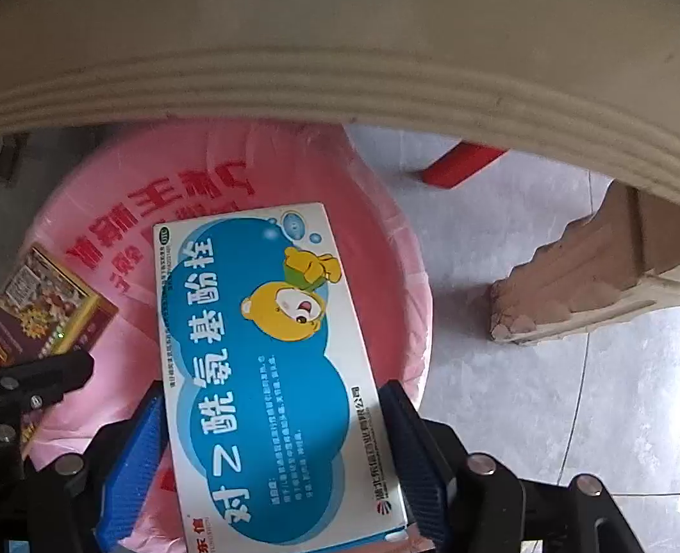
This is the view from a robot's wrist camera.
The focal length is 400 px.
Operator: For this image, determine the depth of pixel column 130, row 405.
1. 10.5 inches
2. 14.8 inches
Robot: 1.
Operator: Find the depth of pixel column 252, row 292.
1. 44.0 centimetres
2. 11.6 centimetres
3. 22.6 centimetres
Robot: 2.
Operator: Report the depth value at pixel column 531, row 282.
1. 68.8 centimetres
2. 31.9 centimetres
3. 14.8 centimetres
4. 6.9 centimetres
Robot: 2.
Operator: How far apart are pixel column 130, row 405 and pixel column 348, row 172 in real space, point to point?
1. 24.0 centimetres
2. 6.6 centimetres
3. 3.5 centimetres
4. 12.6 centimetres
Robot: 1.
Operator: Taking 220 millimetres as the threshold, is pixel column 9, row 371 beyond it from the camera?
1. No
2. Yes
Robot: 1.
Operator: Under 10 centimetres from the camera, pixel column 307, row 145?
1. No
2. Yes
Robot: 1.
